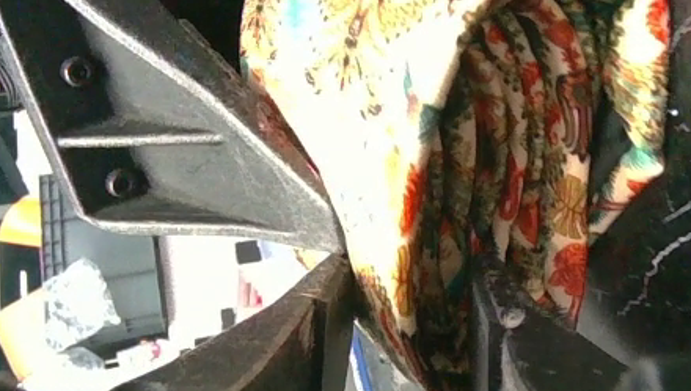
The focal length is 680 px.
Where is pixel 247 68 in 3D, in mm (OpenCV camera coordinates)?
(-20, -27, 149)

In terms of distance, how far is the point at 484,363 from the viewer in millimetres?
108

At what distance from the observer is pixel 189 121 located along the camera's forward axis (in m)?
0.157

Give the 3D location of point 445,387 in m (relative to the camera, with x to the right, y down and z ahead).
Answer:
(0.019, 0.037, 0.130)

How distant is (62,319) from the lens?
2.348 metres

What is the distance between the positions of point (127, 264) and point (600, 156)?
2.421 meters

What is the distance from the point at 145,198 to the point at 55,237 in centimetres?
240.1

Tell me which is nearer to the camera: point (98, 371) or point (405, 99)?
point (405, 99)

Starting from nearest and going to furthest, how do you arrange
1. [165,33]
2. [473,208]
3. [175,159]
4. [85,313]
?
[473,208] → [165,33] → [175,159] → [85,313]

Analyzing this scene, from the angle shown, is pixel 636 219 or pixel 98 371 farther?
pixel 98 371

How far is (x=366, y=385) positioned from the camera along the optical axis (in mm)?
373

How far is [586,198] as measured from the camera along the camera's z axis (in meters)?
0.127

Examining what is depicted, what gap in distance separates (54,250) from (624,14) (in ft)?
8.264

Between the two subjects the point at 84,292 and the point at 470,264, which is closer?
the point at 470,264

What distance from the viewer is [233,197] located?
0.158m

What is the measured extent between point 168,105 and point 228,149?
2.0 centimetres

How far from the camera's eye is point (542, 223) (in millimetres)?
131

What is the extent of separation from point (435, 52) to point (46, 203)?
8.260ft

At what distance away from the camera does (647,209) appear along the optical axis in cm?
12.1

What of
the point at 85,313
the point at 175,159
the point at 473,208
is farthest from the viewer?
the point at 85,313

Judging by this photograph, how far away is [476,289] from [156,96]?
0.291 ft

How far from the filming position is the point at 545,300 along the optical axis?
0.442 feet

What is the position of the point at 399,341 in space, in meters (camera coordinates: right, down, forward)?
(0.010, 0.026, 0.122)
